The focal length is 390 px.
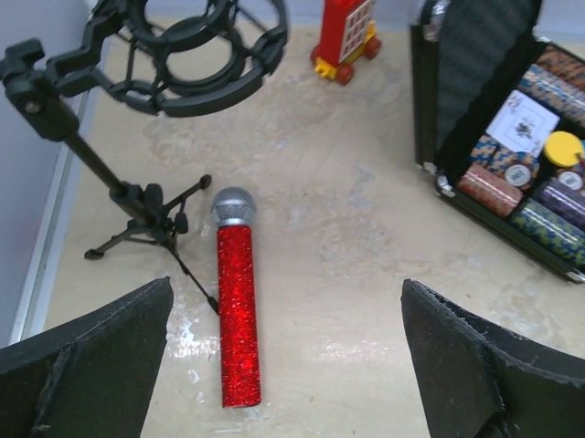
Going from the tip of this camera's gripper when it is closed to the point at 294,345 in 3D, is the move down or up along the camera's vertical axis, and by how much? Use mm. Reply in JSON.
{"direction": "down", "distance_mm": 113}

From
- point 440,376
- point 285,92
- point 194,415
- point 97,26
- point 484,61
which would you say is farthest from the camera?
point 285,92

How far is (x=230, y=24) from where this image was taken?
183 millimetres

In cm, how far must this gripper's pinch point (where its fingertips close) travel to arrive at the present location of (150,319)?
4.9

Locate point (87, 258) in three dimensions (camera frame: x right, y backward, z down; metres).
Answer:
(-0.233, -0.453, 0.045)

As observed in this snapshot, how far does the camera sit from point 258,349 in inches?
15.82

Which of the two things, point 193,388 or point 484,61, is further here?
point 484,61

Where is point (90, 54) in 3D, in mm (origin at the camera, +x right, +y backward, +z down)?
(-99, -196, -81)

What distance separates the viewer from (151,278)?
449 mm

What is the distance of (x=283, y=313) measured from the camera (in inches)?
17.25

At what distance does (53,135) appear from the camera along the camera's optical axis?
0.699 ft

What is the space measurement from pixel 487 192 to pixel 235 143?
1.034 feet

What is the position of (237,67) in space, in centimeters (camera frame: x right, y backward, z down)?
(-2.8, -20.3, -7.8)

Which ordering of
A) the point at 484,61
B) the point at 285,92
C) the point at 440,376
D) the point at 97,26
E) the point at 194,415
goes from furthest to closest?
the point at 285,92 > the point at 484,61 > the point at 194,415 > the point at 97,26 > the point at 440,376

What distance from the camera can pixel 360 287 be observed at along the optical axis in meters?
0.450

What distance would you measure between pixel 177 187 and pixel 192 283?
4.81 inches

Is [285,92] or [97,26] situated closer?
[97,26]

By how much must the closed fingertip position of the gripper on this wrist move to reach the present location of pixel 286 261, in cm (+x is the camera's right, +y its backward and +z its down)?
(-0.4, -31.1, 2.4)

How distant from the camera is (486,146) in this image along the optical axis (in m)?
0.466

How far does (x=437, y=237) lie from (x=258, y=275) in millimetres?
221

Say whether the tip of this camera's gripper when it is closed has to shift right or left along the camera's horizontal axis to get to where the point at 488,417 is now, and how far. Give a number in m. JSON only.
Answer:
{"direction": "right", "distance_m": 0.042}

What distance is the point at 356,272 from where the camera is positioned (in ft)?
1.496

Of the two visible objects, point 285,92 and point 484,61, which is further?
point 285,92

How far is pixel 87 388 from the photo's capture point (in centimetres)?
9.0

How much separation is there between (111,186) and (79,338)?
8.87 inches

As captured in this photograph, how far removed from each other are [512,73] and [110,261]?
0.566 meters

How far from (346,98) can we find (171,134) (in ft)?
0.789
